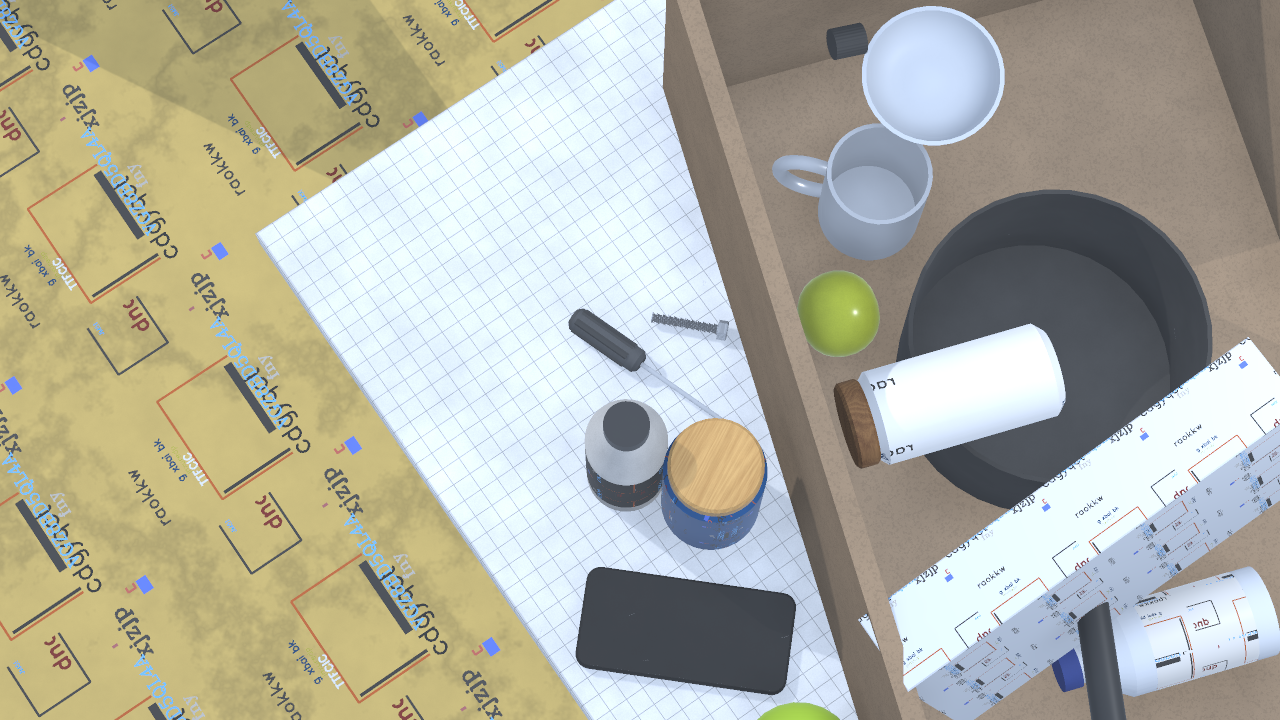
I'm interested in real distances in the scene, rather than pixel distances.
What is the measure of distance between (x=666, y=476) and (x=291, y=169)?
125.0 centimetres

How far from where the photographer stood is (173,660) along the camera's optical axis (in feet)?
9.094

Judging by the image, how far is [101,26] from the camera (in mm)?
2938

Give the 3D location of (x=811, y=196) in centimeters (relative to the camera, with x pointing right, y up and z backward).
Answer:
(12.2, 11.6, -190.6)

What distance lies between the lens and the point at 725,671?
1819mm

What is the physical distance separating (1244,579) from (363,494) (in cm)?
123.8

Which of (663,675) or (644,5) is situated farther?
(644,5)

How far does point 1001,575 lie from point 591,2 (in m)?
1.466

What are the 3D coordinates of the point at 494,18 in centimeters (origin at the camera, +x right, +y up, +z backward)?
(-15.9, 37.4, -294.3)

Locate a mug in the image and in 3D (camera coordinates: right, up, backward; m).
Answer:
(865, 190), at (0.160, 0.120, -1.903)

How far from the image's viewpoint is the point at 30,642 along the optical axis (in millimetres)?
2775

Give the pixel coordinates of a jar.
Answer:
[713,483]

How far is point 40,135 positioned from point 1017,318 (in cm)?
139.0

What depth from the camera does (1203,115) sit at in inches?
75.69

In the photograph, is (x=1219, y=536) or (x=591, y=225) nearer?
(x=1219, y=536)

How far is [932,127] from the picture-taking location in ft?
6.002

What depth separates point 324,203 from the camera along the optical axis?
1.906 meters

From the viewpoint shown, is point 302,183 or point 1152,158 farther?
point 302,183

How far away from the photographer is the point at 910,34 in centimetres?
183.6
